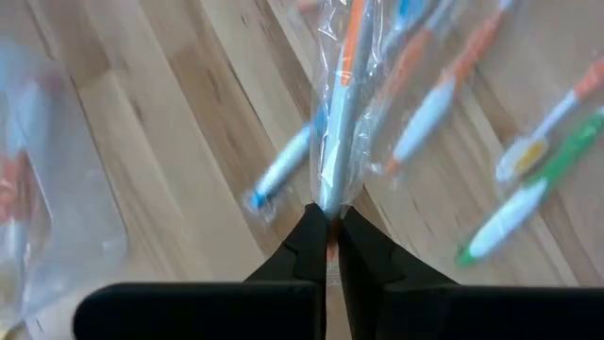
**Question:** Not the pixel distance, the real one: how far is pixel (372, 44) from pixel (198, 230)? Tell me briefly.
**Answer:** Straight-line distance, pixel (372, 44) to pixel (198, 230): 181 millimeters.

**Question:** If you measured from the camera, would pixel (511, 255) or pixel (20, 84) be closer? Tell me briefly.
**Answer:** Looking at pixel (511, 255) and pixel (20, 84), what sits nearer the lens is pixel (511, 255).

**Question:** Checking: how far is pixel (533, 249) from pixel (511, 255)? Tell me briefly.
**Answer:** Going straight from pixel (533, 249) to pixel (511, 255) covers 13 millimeters.

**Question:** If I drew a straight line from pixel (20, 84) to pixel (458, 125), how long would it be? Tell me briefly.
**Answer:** The distance of pixel (20, 84) from pixel (458, 125) is about 308 millimeters.

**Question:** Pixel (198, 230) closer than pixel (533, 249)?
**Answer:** Nope.

